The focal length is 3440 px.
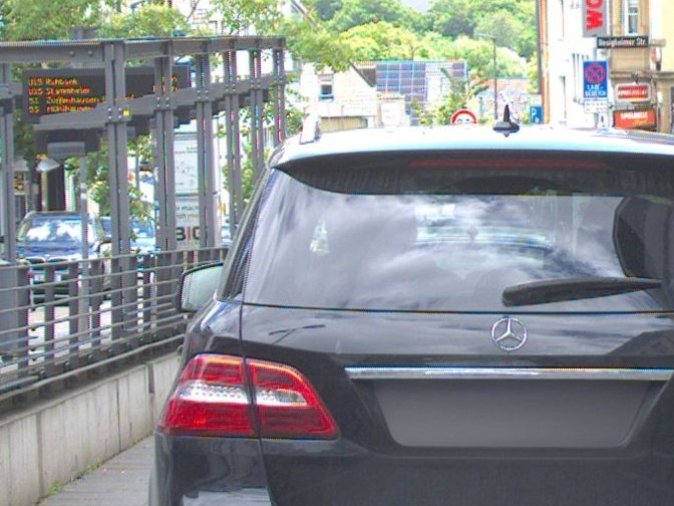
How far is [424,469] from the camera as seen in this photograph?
862cm

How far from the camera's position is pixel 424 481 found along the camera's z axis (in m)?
8.58

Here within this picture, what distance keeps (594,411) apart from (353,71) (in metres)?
32.0

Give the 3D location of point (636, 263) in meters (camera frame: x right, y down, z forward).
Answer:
(0.83, 0.03, 9.53)

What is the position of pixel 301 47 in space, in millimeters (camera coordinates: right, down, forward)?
(-376, -2189, 36933)

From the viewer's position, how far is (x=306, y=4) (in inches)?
1563

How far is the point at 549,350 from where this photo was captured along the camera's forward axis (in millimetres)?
8635

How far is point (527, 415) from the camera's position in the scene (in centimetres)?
867

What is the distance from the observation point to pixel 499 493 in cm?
860

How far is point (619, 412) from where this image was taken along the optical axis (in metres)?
8.71

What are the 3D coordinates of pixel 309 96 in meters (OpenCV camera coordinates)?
(-0.30, -1.68, 37.43)

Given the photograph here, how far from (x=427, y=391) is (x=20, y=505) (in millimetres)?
7479

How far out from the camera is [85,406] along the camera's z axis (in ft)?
60.0

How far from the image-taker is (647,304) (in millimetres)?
8665

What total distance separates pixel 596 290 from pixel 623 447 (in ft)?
1.34
